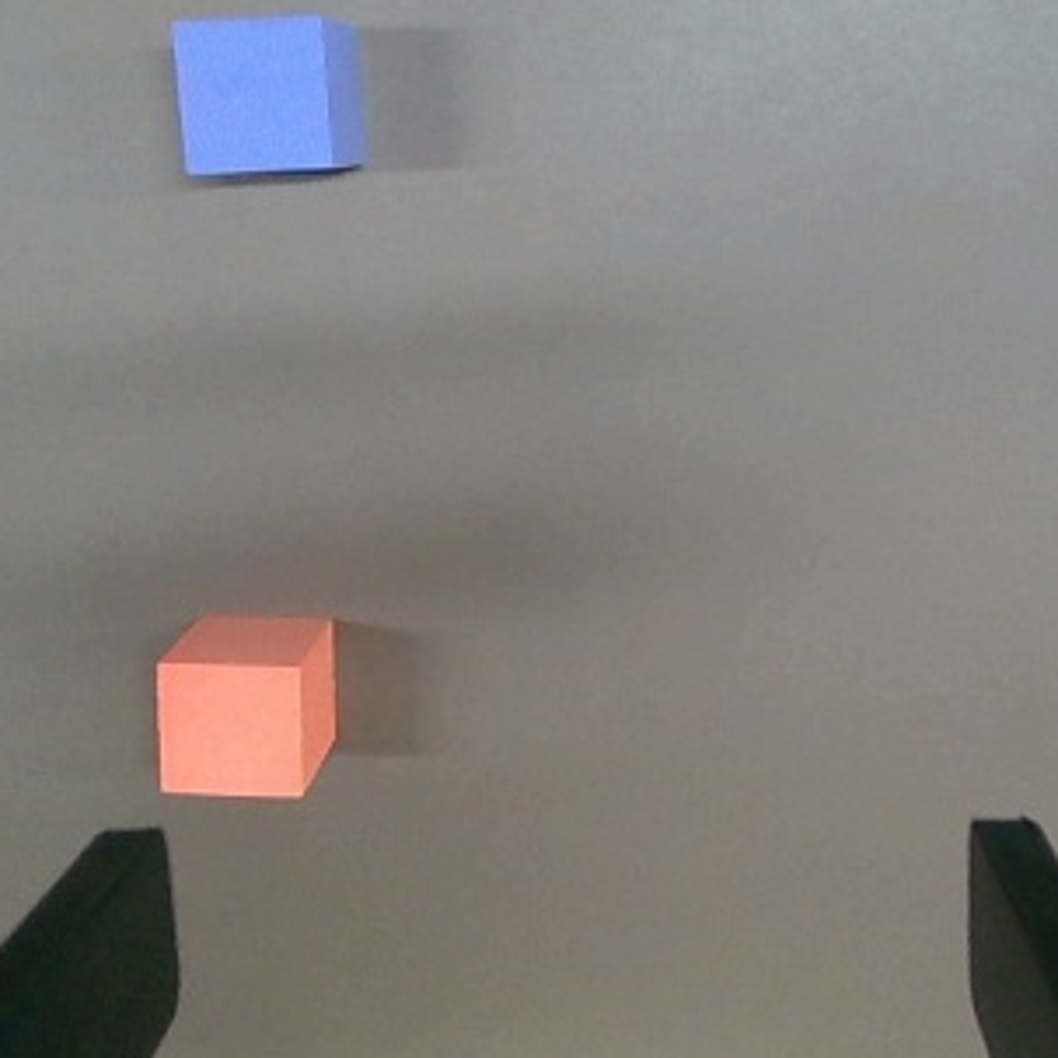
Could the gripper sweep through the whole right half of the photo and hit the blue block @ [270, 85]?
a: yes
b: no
b: no

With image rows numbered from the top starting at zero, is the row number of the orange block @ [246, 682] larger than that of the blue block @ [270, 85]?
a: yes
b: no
a: yes

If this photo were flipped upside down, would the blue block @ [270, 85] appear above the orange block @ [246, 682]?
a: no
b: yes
a: no

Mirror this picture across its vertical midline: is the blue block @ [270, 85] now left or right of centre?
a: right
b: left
a: right

